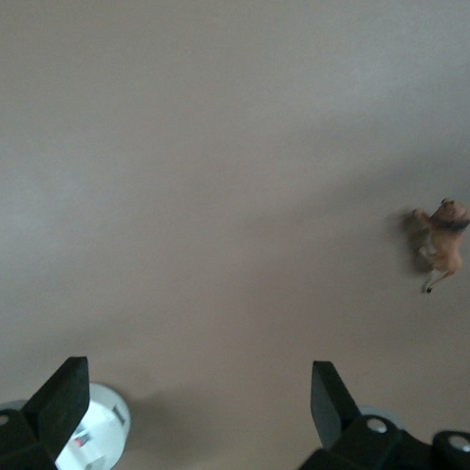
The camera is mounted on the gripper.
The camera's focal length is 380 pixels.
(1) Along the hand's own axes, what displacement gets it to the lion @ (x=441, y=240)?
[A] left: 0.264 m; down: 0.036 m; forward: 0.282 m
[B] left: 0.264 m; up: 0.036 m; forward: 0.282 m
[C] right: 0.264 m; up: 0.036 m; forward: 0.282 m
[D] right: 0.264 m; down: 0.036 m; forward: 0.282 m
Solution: [C]
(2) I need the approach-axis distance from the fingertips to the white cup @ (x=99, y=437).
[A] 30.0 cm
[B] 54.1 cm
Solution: [A]
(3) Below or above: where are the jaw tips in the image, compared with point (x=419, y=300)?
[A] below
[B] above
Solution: [A]
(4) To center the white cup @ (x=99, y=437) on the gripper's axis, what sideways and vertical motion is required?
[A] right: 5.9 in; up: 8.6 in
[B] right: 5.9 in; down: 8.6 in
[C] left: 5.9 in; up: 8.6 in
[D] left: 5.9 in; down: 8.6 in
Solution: [D]
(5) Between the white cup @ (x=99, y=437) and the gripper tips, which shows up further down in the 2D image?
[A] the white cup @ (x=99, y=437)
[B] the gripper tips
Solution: [A]
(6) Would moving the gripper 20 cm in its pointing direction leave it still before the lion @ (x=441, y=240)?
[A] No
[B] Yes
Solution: [B]
